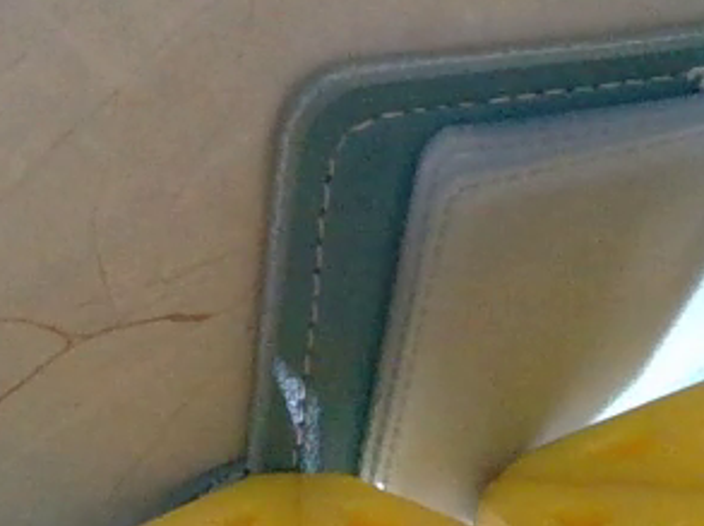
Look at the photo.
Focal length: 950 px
At what distance from the camera does point <203, 6> appear? Reply in plain English.
0.063 meters from the camera.
Between point <335, 447> and point <154, 66>, which is at greater depth? Reply in plain English.
Point <335, 447>, I'd say.
What's the depth to point <407, 366>? Reply in plain English.
I'd say 0.089 meters.
I'd like the distance from the camera to point <472, 236>. Reply in plain English.
0.083 meters, roughly.
Can you measure point <154, 66> to point <335, 447>? Reply in plain English.
I'd say 0.044 meters.
So how far is point <203, 6> from point <308, 270>? Reply in plain English.
My estimate is 0.026 meters.
